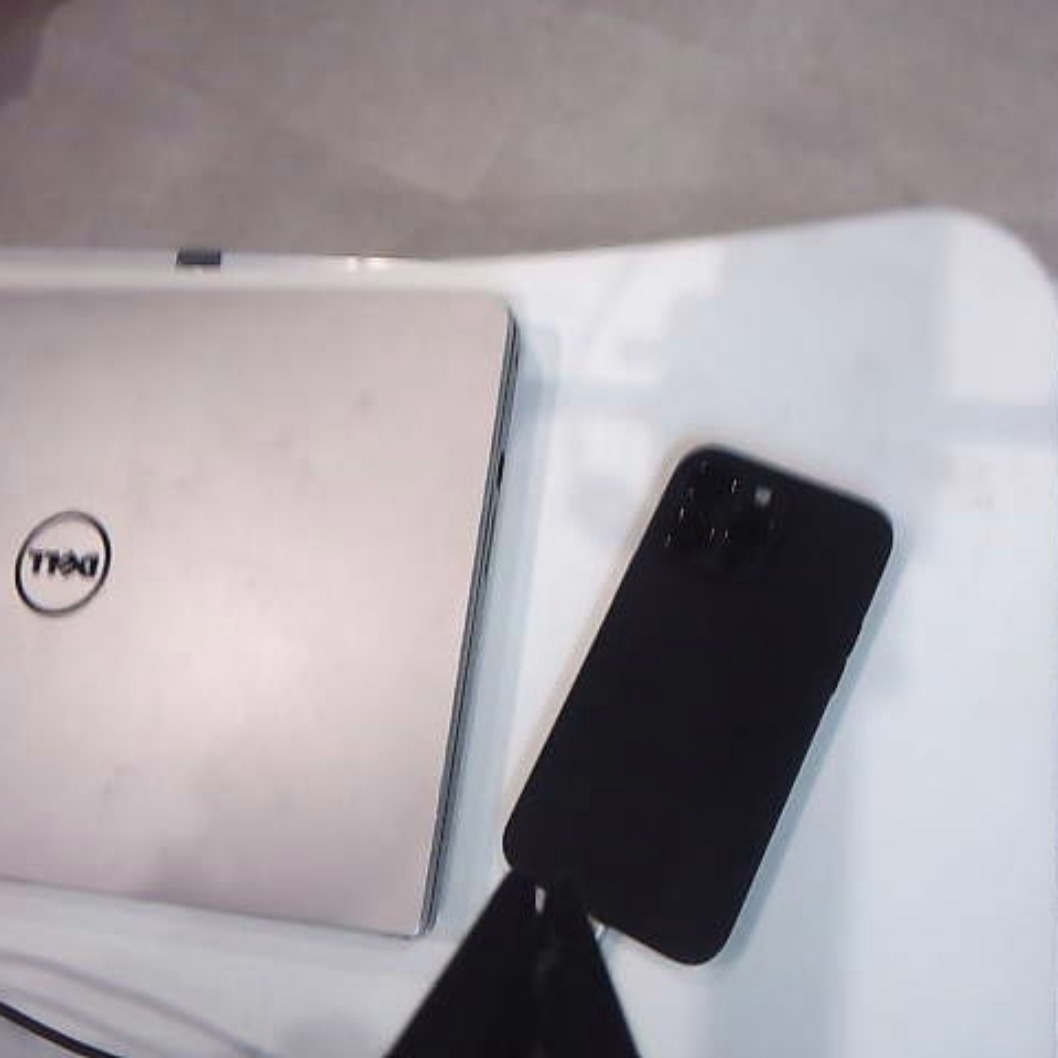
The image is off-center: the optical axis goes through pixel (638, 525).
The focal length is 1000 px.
### Where in 3D space is the silver laptop, relative to the camera? Use the camera axes x right, y down, z forward and give the answer in cm.
(-15.9, -1.2, 37.6)

### camera frame is x right, y down, z forward. where is the phone, in cm?
(0.5, 9.0, 32.8)

